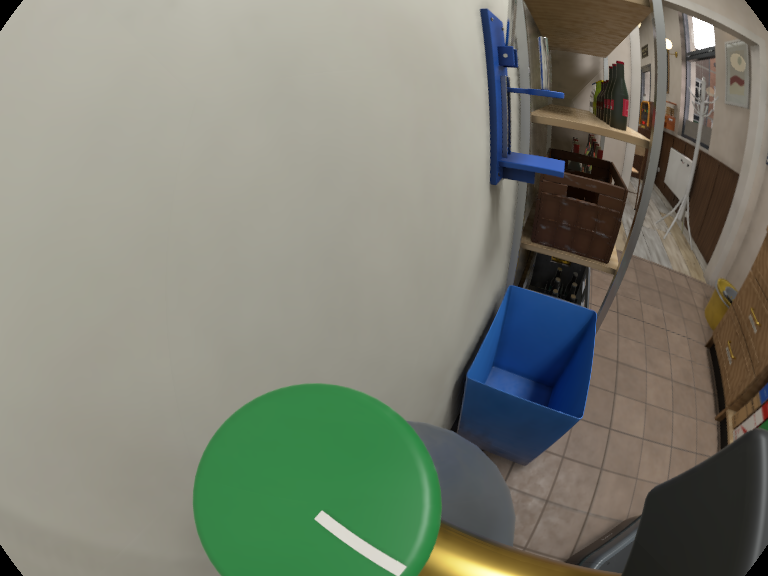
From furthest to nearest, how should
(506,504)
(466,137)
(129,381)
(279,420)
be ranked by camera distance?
(466,137)
(506,504)
(129,381)
(279,420)

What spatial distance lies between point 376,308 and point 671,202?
4721 mm

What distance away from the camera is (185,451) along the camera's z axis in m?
0.13

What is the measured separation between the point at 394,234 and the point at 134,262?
21.8cm

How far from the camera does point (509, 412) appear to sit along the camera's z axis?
667 millimetres

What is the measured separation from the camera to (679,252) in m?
1.58

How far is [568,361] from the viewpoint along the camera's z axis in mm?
935

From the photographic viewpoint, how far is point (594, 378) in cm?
104.0

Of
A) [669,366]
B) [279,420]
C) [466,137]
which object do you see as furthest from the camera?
[669,366]

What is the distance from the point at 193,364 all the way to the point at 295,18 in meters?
0.21

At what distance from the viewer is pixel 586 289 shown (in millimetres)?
998

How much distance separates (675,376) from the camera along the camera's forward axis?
0.86 meters

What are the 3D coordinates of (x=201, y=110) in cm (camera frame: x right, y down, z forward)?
(-8.7, -8.4, 9.3)

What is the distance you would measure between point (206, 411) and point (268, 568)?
14.3 cm

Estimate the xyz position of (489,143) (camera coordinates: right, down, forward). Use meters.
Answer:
(0.197, -0.270, 0.446)

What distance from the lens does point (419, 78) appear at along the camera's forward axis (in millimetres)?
221

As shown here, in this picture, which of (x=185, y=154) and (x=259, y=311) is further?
(x=259, y=311)

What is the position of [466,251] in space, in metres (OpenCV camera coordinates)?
(0.146, -0.065, 0.475)

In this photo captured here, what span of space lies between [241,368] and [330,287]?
90 mm

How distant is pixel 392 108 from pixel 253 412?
0.24 m

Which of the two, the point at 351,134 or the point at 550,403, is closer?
the point at 351,134

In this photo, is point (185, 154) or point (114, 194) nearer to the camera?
point (114, 194)

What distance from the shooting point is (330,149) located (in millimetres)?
169
